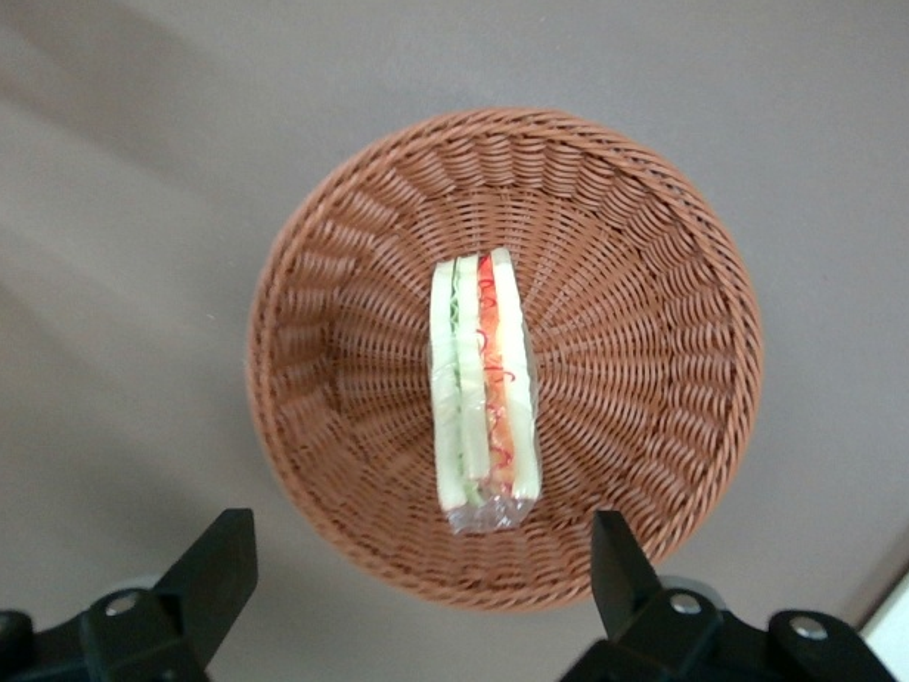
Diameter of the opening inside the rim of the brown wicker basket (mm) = 271
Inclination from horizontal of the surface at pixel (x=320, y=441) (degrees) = 59
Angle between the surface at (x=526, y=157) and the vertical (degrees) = 27
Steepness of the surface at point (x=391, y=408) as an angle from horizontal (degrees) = 5
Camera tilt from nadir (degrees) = 9
